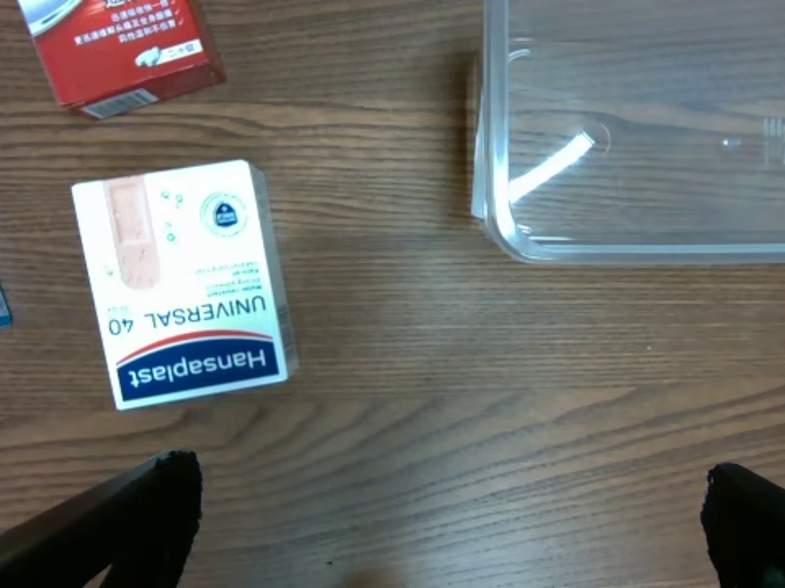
1. Rotate the picture 90 degrees clockwise: which edge, bottom or top, is the container at (726, 131) now closer to?
bottom
2. Which half of the photo should I crop off to keep the part of the red box at (126, 49), left or right?
right
